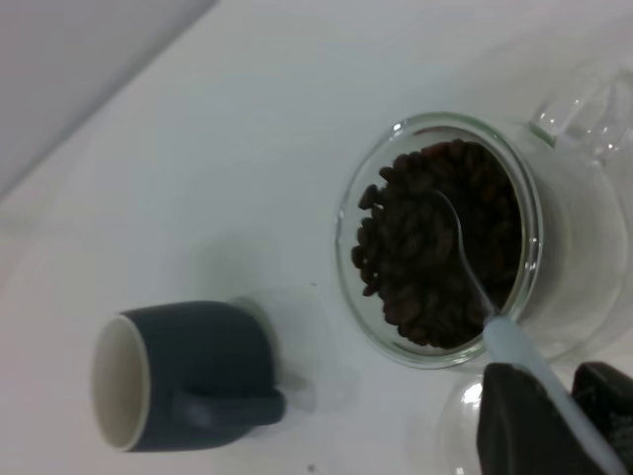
Estimate depth: pixel x=106, y=137. About 57.8 centimeters.
How far does the camera sit from pixel x=194, y=292? About 44.8 centimeters.
Please tell me the depth of pixel x=452, y=57 as seen from the camera. About 29.2 centimeters.
Compute the depth of pixel x=265, y=449 in camera coordinates. About 37.9 centimeters.
Depth estimate for pixel x=499, y=74, please. About 27.3 centimeters.
Give me the depth of pixel x=16, y=343. About 73.9 centimeters.
camera to pixel x=230, y=242 distance pls About 41.8 centimeters.
how far is it pixel x=452, y=57 to pixel x=499, y=74 About 2.9 centimeters.
